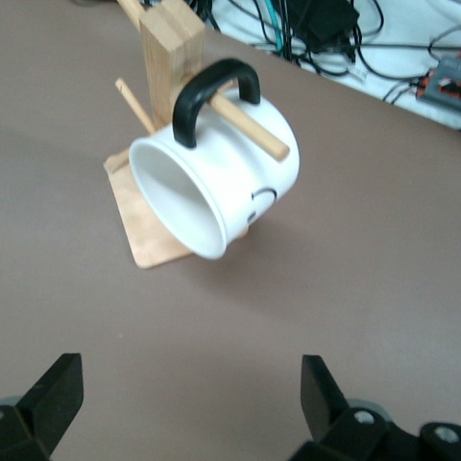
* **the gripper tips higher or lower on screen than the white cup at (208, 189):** lower
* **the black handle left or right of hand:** right
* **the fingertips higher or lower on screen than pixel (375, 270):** lower
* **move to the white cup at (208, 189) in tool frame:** 0.6 cm to the right, 8.3 cm up and 5.8 cm forward
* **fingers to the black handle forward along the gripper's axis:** 5.0 cm
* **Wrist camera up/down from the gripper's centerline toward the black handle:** up
